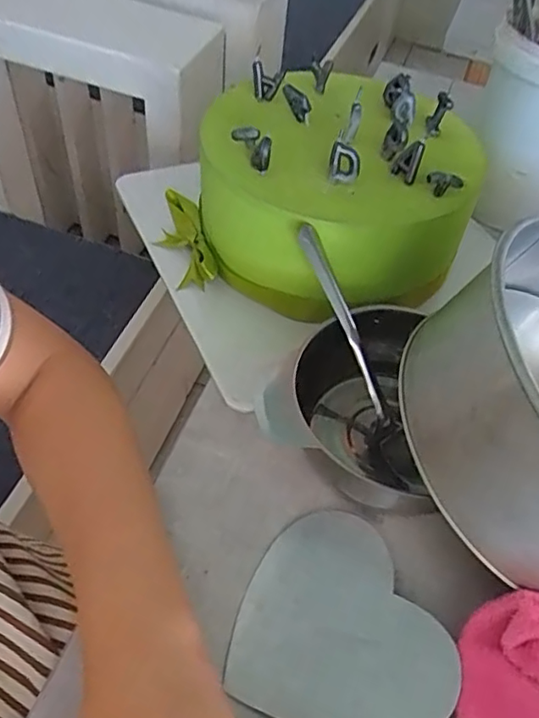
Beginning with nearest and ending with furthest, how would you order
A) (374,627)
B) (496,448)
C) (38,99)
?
(496,448) < (374,627) < (38,99)

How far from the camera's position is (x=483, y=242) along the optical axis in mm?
494

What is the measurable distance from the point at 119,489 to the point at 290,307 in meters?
0.186

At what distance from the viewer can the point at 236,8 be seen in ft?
2.200

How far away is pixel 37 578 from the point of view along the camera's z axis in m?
0.313

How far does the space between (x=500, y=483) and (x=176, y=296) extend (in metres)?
0.258

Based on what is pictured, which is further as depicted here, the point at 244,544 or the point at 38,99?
the point at 38,99

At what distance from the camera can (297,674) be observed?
25.8 centimetres

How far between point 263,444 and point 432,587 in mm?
121

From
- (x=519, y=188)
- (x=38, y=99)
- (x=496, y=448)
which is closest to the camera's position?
(x=496, y=448)

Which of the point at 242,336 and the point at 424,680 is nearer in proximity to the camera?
the point at 424,680

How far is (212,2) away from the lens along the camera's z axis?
2.205ft

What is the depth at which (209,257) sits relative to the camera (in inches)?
16.31

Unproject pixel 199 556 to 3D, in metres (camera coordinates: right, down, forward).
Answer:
(-0.036, 0.101, 0.296)

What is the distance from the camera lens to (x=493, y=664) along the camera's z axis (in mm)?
248

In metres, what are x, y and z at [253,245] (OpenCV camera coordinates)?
(-0.010, -0.074, 0.383)

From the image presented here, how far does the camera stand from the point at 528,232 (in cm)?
30.1

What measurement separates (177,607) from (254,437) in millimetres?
134

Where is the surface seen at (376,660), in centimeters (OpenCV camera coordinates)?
(4.9, 13.7, 25.9)

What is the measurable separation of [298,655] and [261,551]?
0.180 feet

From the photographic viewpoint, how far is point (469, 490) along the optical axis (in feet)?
0.811

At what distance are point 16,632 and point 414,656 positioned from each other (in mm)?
189

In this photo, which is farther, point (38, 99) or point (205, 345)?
point (38, 99)
